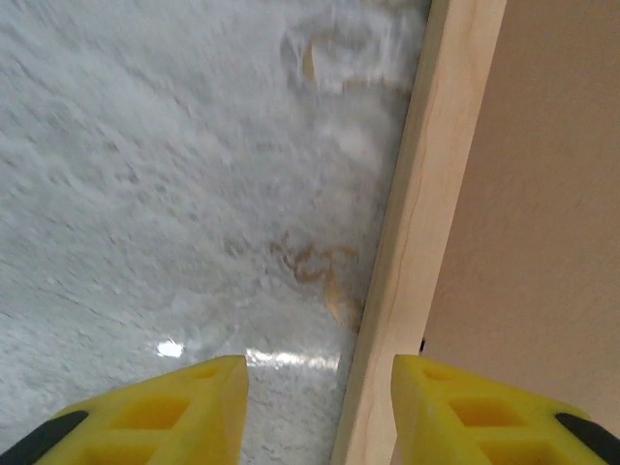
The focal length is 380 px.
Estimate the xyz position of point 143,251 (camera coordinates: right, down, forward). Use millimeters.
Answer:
(-51, 5, 114)

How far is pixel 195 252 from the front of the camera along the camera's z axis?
11.6cm

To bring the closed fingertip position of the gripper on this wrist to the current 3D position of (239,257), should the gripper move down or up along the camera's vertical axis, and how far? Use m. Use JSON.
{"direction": "up", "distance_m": 0.028}

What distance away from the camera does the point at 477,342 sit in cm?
13.0

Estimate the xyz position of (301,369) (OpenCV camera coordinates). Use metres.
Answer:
(-0.004, 0.046, 0.127)

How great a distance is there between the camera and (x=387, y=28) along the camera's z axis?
0.11 metres

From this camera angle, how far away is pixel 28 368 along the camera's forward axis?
0.12 metres

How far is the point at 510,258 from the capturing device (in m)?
0.12

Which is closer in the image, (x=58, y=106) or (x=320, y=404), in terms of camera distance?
(x=58, y=106)

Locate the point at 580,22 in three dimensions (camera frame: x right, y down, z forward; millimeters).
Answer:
(81, -64, 115)

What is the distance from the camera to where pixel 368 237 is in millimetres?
121

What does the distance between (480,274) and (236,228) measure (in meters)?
0.08

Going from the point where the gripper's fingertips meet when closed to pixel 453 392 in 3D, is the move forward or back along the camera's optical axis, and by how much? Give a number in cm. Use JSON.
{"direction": "back", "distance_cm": 2.3}

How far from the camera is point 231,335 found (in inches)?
4.80

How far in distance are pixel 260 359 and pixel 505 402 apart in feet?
0.26

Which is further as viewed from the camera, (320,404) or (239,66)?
(320,404)

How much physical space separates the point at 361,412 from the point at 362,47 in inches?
4.38

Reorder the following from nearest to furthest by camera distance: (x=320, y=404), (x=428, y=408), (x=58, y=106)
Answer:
(x=428, y=408)
(x=58, y=106)
(x=320, y=404)

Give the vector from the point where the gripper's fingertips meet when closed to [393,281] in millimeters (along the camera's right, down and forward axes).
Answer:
(22, -21, 18)

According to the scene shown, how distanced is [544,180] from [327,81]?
76mm

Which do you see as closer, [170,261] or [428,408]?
[428,408]

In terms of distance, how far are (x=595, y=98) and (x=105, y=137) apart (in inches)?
5.90

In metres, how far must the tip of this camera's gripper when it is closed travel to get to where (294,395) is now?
0.04

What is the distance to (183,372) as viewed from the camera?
0.08m

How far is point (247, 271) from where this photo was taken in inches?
4.66

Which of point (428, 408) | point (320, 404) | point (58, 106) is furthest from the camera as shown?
point (320, 404)

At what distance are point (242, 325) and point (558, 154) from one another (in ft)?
0.38
